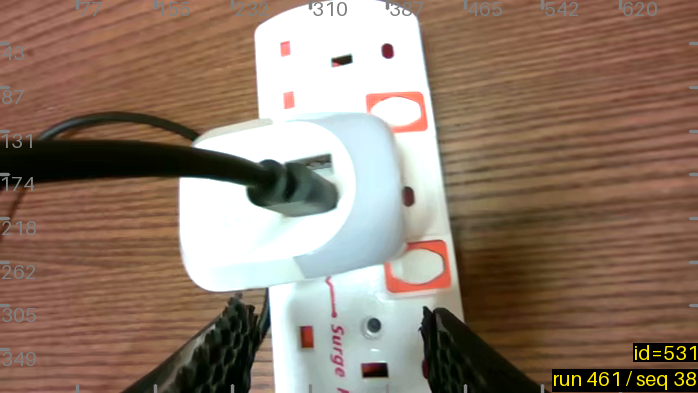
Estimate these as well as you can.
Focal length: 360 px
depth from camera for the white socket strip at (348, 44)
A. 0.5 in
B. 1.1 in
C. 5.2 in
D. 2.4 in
C.
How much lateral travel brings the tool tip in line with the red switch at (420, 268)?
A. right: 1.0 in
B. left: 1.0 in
A.
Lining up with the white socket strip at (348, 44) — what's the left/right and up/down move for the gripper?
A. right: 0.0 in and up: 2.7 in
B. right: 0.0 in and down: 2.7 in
A.
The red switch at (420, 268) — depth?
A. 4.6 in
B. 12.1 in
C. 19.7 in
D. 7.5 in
A.
